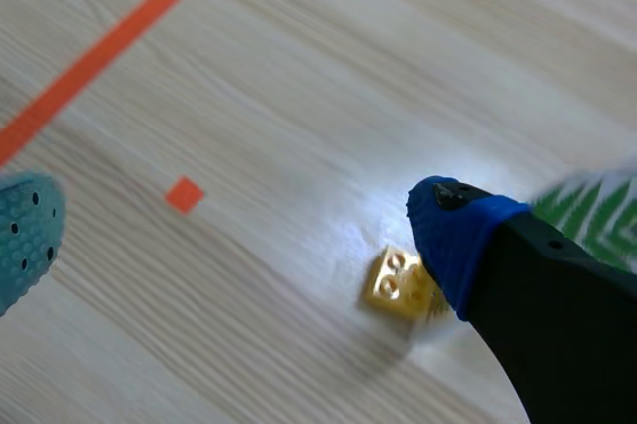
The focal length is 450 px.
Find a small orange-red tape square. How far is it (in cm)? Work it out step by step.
Position in the image: (185, 193)
Opposite edges: (174, 206), (195, 184)
Size in pixels = sqrt((195 - 174)^2 + (206 - 184)^2) = 30 px
Real size: about 2.0 cm
Depth = focal length * real size / size in pixels = 450 * 2.0 / 30 = 30.0 cm
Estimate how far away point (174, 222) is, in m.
0.28
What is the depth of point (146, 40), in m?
0.33
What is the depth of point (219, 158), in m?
0.30
